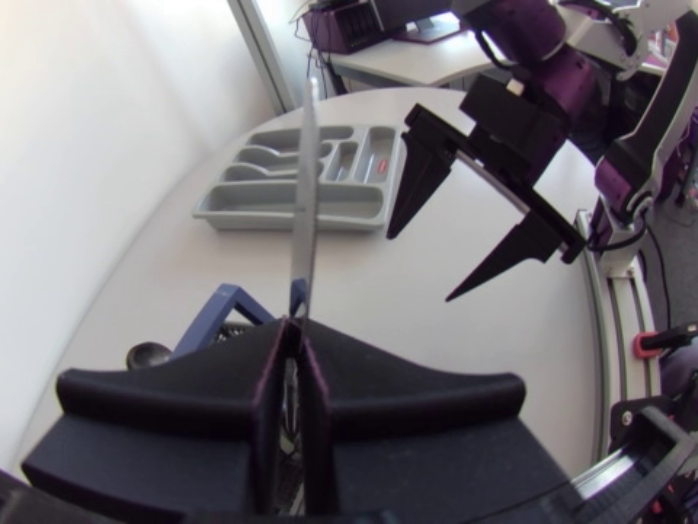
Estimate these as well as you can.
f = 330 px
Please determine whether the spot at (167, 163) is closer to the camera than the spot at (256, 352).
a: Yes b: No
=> b: No
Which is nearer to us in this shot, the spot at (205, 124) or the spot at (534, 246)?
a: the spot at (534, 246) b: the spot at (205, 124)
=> a: the spot at (534, 246)
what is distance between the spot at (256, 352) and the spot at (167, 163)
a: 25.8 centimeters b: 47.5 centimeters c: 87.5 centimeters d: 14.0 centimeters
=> c: 87.5 centimeters
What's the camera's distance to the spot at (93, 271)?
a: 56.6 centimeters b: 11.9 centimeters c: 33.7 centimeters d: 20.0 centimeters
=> a: 56.6 centimeters
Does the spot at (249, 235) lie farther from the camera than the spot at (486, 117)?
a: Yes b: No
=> a: Yes
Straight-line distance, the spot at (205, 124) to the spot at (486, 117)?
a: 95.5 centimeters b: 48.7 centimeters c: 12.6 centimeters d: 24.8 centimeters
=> a: 95.5 centimeters
